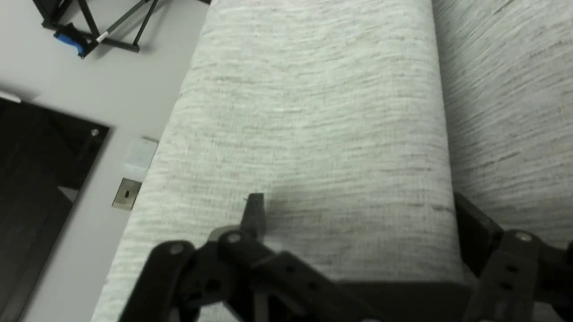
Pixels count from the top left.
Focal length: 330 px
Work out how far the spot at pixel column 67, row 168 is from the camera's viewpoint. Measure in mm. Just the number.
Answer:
1249
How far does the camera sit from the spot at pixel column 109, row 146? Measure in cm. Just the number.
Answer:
132.4
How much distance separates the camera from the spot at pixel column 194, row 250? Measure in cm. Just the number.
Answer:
10.9
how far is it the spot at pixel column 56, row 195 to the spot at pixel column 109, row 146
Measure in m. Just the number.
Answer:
0.255
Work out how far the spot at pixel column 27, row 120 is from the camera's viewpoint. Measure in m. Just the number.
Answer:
1.288
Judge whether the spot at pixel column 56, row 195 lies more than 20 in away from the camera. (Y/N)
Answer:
Y.
